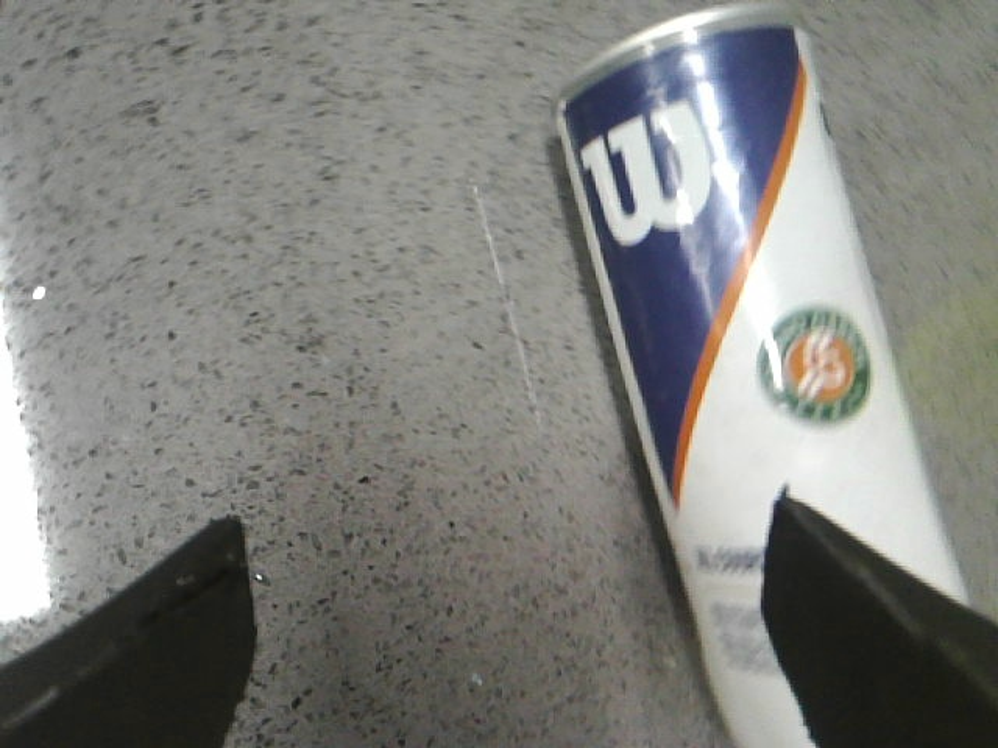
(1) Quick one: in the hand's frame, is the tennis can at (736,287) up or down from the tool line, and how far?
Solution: 2.0 cm up.
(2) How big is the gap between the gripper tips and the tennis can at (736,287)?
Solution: Approximately 10.4 cm.
